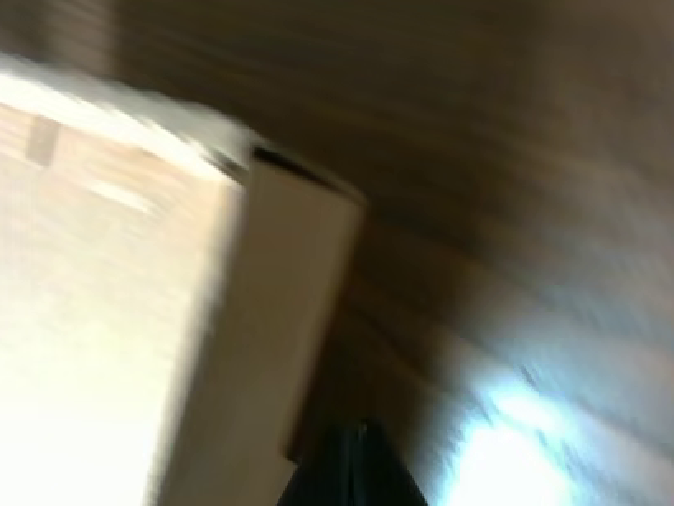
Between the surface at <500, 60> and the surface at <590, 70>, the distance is 2.5 cm.
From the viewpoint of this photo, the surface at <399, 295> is 18.3 cm away.
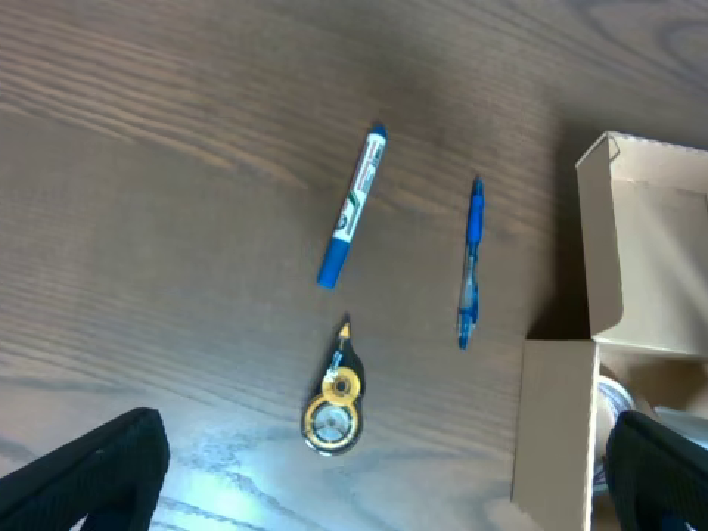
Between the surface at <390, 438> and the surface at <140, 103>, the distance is 32.9 cm.
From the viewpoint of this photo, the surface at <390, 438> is 37.5 cm away.
